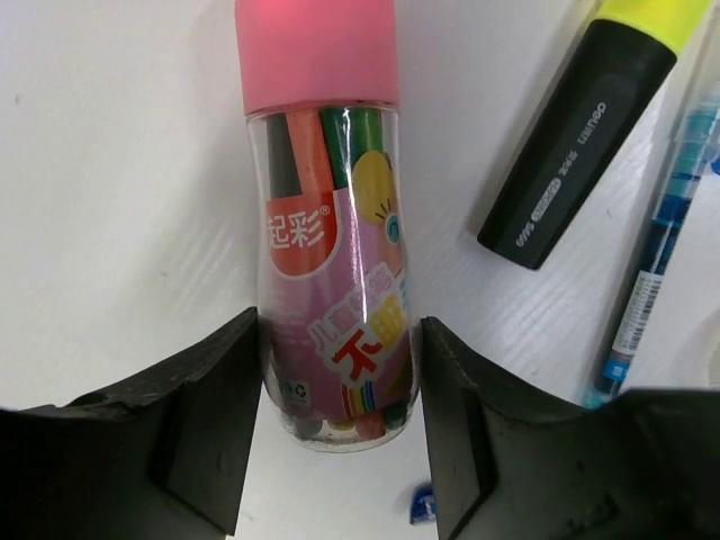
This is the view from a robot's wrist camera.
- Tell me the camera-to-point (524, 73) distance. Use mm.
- approximately 138 mm
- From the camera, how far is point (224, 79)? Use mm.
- approximately 140 mm
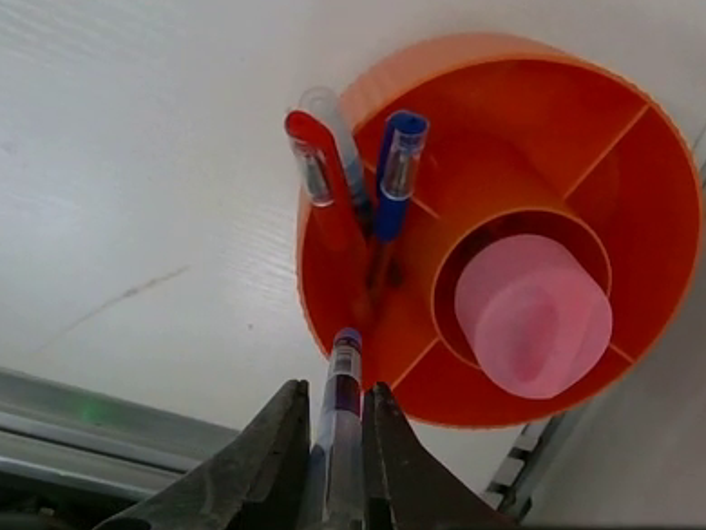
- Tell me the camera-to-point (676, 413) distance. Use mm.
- approximately 376 mm
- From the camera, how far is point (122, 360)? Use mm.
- approximately 373 mm
